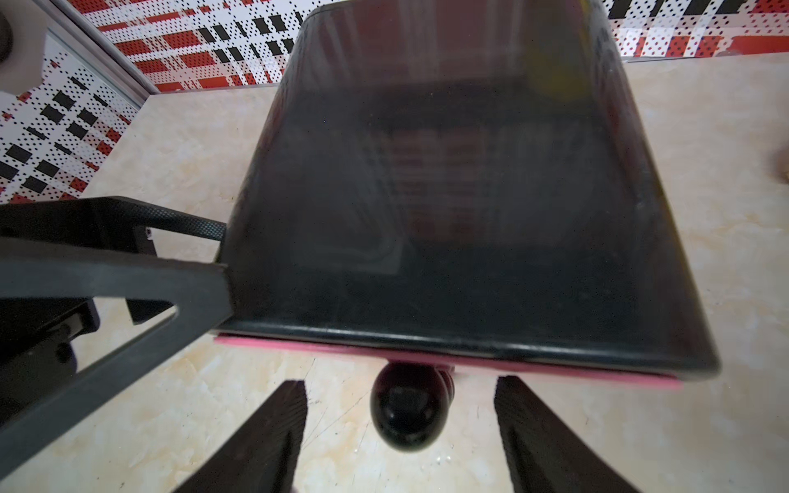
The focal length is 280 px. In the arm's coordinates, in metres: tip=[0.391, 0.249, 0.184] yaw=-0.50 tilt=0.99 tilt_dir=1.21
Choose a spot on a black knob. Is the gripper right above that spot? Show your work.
Black knob: pixel (406, 410)
Where the gripper would land: (404, 400)
Error right in the image ≈ 0.001 m
Error up in the image ≈ -0.002 m
Image right, in the arm's axes = (cos(yaw), sin(yaw)) = (cos(-0.50), sin(-0.50)) = (0.878, -0.479)
Image up, in the arm's axes = (-sin(yaw), cos(yaw)) = (0.479, 0.878)
Move = error right × image right + error up × image up = 0.001 × (0.878, -0.479) + (-0.002) × (0.479, 0.878) = (0.000, -0.002) m
Goal = tip + move = (0.391, 0.249) + (0.000, -0.002) = (0.391, 0.247) m
Distance to move = √(0.000² + (-0.002)²) = 0.002 m
Lined up (within 0.02 m)? 0.002 < 0.02, so yes
